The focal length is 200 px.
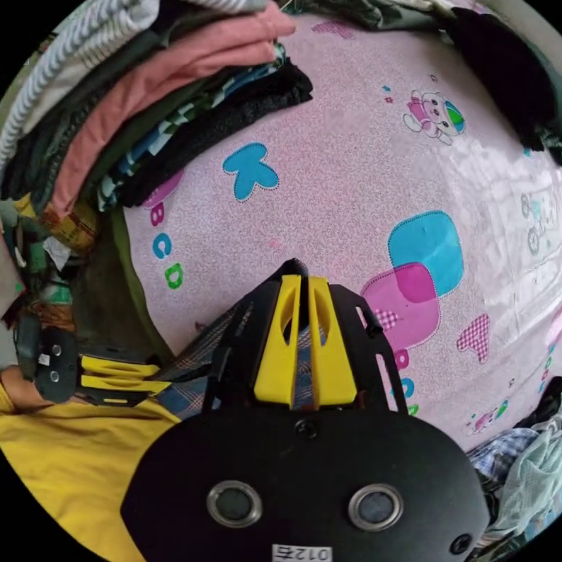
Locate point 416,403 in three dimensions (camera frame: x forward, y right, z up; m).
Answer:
(0.274, 0.247, -0.235)

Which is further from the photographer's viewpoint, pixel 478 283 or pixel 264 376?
pixel 478 283

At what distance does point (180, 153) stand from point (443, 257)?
445mm

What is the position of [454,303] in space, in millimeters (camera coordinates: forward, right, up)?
(244, 280, -39)

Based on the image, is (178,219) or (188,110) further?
(178,219)

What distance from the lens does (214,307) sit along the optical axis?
329 mm

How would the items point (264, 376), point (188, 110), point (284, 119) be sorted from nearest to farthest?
point (264, 376) → point (188, 110) → point (284, 119)

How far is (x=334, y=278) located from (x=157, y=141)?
12.70 inches

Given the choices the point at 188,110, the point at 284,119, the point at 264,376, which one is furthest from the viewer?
the point at 284,119

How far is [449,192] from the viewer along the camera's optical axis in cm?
22.1

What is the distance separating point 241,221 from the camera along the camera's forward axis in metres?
0.299

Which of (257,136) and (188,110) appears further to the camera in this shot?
(257,136)

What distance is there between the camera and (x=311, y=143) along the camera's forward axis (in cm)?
25.8

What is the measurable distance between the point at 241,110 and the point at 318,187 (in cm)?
17.2

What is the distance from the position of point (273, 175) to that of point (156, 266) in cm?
26.8

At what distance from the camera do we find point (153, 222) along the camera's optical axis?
1.077ft

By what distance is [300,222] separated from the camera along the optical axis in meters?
0.281

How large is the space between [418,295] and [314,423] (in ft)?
0.958

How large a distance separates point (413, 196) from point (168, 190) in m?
0.415

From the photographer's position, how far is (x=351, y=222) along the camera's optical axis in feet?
0.870

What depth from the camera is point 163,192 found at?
12.50 inches

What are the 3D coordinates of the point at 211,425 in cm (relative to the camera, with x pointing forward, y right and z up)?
(4.6, -2.1, -4.1)

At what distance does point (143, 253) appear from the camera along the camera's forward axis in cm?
34.0
